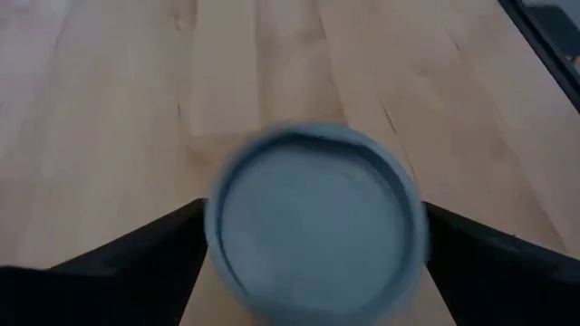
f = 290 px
point (x=320, y=61) depth from viewpoint - 0.20 m.
real distance point (x=19, y=48) to point (x=320, y=61) - 0.20 m.
viewer distance to point (x=465, y=267) - 0.08 m.
